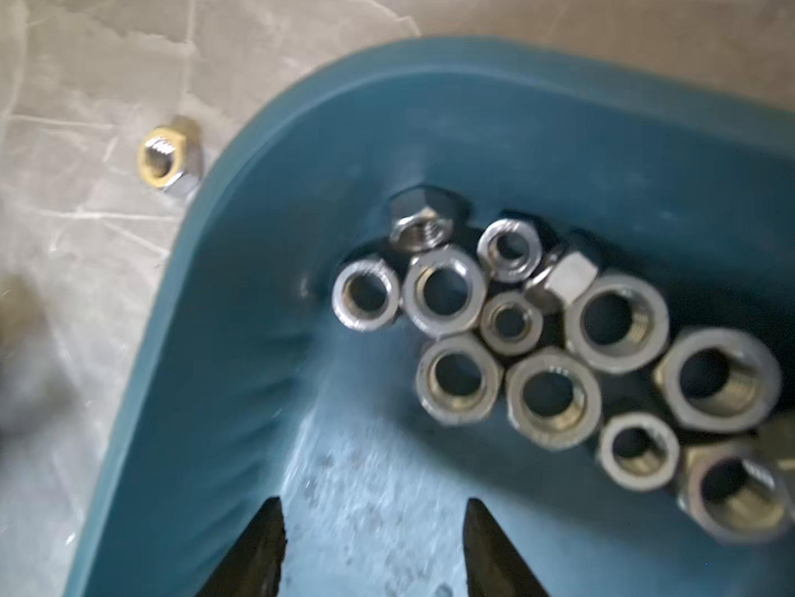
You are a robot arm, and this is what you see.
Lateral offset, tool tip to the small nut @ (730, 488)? 10.0 cm right
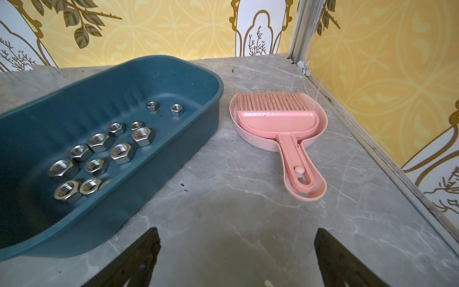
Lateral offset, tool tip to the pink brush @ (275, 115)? 6.6 cm right
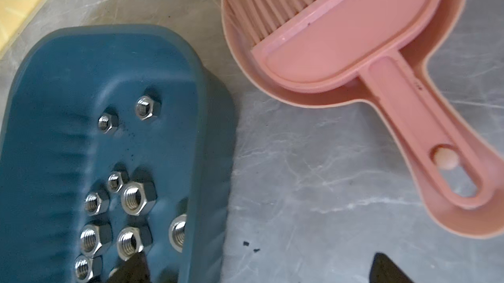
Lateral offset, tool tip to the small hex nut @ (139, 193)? 9.7 cm left
